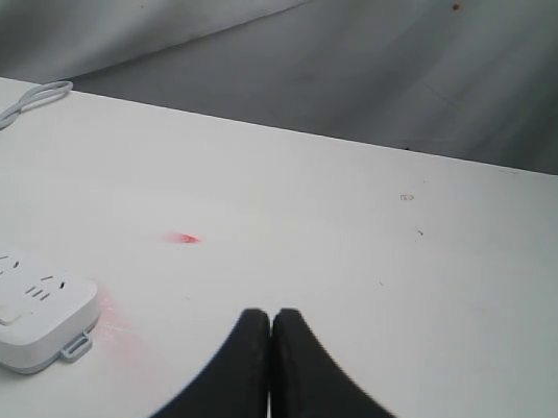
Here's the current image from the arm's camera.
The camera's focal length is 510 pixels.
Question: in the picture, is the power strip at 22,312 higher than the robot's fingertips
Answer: Yes.

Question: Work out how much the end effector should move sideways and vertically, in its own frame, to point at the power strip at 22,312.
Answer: 15cm to the left, then 9cm down.

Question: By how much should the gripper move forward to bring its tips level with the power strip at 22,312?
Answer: About 18cm.

